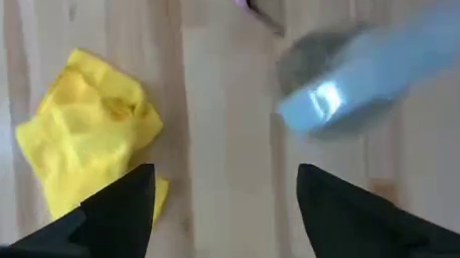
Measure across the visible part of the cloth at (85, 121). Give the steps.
Physical size ≈ 15.9 cm
Endpoints: (28, 160), (140, 86)
Size in pixels = √((140 − 28)² + (160 − 86)²) = 134 px
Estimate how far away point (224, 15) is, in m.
0.38
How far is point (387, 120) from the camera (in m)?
0.35
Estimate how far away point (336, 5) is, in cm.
36.2
